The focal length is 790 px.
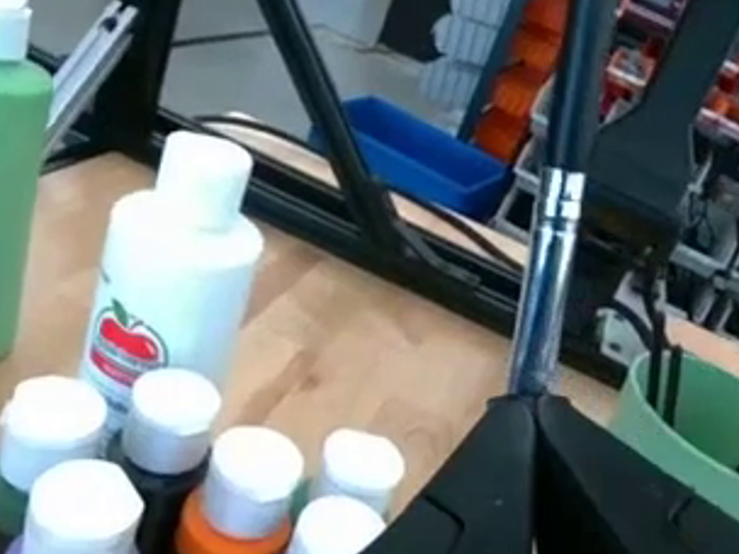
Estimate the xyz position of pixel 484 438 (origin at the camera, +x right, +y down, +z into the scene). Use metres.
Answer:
(0.013, 0.018, 0.088)

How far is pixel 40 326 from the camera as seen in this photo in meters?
0.416

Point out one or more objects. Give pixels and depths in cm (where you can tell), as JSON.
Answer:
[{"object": "taller white bottle", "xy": [166, 302], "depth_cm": 25.5}, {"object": "thin dark brush", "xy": [560, 217]}]

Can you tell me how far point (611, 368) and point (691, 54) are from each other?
0.707 ft

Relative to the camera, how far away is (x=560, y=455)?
83mm

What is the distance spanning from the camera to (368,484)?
239 millimetres

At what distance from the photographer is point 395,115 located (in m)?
2.355

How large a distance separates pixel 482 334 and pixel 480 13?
2.117 meters

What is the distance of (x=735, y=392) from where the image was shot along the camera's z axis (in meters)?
0.322

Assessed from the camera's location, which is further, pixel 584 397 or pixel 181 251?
pixel 584 397

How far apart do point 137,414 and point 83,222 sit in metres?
0.308

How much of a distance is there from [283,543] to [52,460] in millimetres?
70

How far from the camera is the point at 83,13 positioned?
292.3cm

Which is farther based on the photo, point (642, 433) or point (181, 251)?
point (642, 433)

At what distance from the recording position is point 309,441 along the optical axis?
401 mm

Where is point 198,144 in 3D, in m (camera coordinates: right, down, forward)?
(-0.053, -0.041, 0.256)

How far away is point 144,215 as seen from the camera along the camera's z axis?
9.97 inches

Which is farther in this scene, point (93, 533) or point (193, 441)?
point (193, 441)
